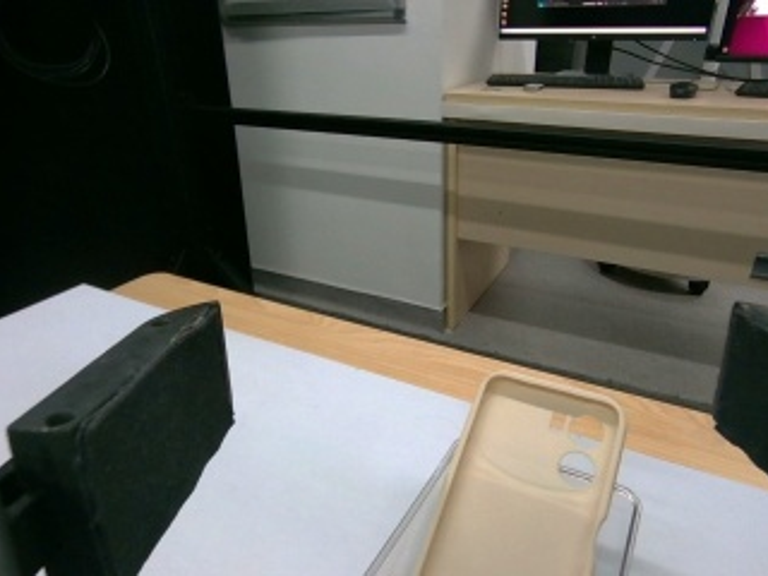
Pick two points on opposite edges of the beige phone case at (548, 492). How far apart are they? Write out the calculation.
True size ≈ 8.0 cm
Endpoints: (452, 468), (608, 508)
Apparent size = √((608 - 452)² + (508 - 468)²) = 161 px
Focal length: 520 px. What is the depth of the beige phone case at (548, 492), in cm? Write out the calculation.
Distance from the camera = focal length × true size / apparent size = 520 × 8.0 / 161 = 25.8 cm
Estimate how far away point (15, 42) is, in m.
1.197
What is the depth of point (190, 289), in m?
0.673
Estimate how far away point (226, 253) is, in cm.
167.5
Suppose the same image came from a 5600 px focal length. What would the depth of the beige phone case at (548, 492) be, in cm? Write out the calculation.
Distance from the camera = focal length × true size / apparent size = 5600 × 8.0 / 161 = 278.3 cm
